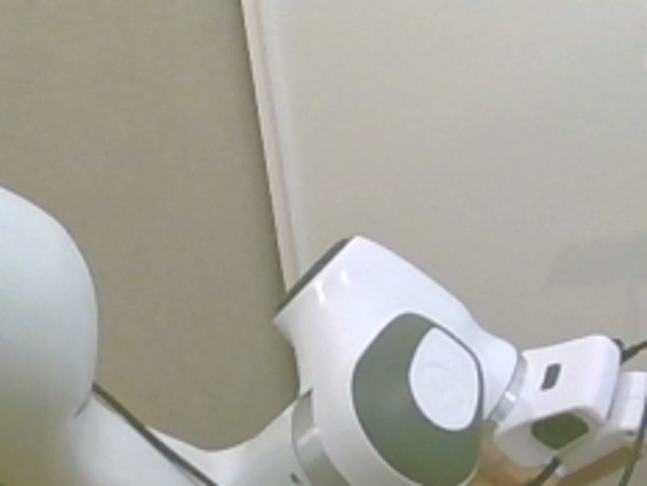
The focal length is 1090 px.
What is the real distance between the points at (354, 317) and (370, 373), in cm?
4.9
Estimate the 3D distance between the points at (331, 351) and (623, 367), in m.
0.18
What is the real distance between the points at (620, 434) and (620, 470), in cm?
3.6
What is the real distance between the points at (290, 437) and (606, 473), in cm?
20.5
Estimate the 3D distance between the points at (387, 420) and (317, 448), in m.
0.04
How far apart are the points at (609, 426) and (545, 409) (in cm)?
3.7
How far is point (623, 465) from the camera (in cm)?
65.0
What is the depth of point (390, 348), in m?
0.57
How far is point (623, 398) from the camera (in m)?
0.63
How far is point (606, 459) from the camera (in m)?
0.65
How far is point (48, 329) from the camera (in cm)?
45.2
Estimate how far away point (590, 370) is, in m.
0.63
